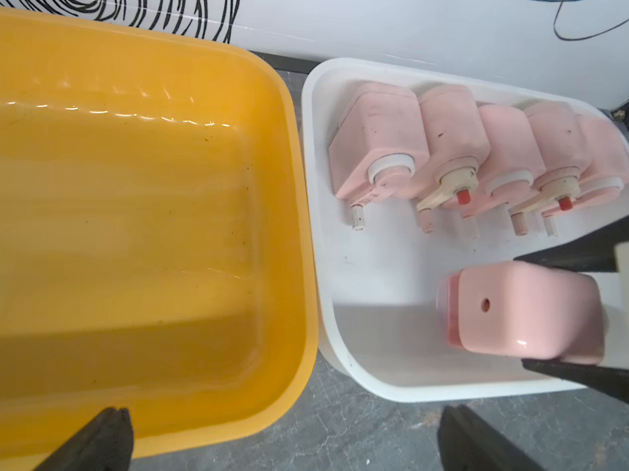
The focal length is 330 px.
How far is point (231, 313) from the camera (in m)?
0.252
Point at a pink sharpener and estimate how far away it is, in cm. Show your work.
Pixel: (525, 311)
Edge pixels: (518, 358), (525, 262)
Size in pixels = √((525 - 518)² + (358 - 262)²) = 96 px
Actual size ≈ 5.3 cm
Depth = focal length × actual size / size in pixels = 330 × 5.3 / 96 = 18.2 cm
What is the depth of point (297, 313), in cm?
20.5
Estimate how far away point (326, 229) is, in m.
0.296
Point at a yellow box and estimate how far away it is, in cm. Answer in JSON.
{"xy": [41, 200], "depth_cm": 24.5}
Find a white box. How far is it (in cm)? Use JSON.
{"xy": [428, 387], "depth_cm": 19.9}
